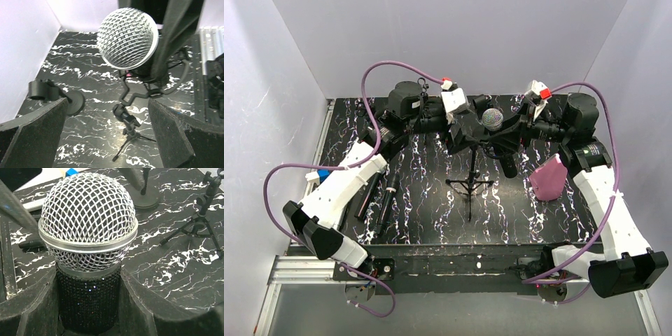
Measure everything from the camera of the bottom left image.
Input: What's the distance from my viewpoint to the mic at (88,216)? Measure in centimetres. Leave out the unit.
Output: 9.5
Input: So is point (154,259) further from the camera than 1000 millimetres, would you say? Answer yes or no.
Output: no
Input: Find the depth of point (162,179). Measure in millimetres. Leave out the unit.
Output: 757
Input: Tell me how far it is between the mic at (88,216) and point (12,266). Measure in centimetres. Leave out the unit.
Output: 56.9
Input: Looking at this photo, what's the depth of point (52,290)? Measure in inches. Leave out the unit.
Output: 4.4
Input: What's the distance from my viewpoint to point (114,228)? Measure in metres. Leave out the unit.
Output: 0.099
